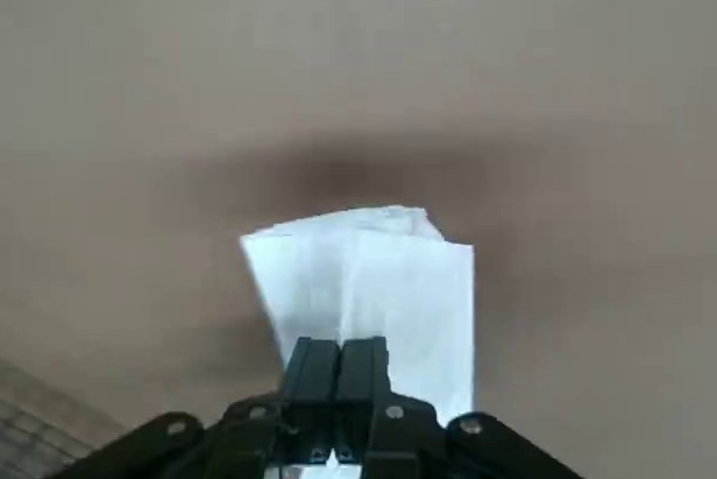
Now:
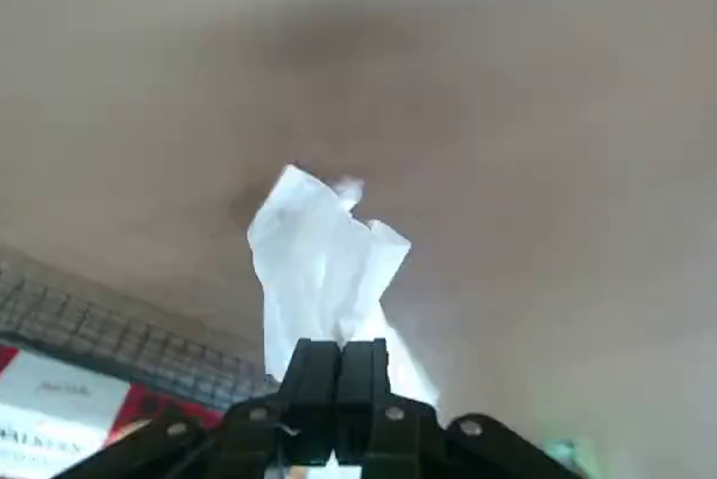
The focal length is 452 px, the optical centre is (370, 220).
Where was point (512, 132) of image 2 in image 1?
[662, 242]
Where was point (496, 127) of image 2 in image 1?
[640, 234]
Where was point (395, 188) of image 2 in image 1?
[496, 308]
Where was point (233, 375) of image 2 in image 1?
out of view
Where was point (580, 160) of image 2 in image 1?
out of view
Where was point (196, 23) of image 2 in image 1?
[264, 79]
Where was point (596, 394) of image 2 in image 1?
out of view
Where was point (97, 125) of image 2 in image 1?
[121, 199]
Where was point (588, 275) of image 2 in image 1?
out of view
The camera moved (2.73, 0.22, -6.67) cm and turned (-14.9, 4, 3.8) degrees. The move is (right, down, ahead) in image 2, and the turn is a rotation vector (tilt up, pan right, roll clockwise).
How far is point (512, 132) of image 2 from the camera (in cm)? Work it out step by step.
Match in image 1: (662, 242)
Lens distortion: small
Without the rotation = (662, 242) rotated by (14.9, -4, -3.8) degrees = (623, 106)
Parallax in x = 623 - 512 = 111 px
Pixels from centre = 623 - 370 = 253 px
Depth = (focal length * move right - pixels from centre * move ahead) / parallax = (452 * 2.73 - 253 * (-6.67)) / 111 = (1233.96 - (-1687.51)) / 111 = 2921.47 / 111 = 26.3 cm
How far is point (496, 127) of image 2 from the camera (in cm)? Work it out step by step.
Match in image 1: (640, 234)
Lens distortion: small
Without the rotation = (640, 234) rotated by (14.9, -4, -3.8) degrees = (603, 99)
Parallax in x = 603 - 496 = 107 px
Pixels from centre = 603 - 370 = 233 px
Depth = (focal length * move right - pixels from centre * move ahead) / parallax = (452 * 2.73 - 233 * (-6.67)) / 107 = (1233.96 - (-1554.11)) / 107 = 2788.07 / 107 = 26.1 cm
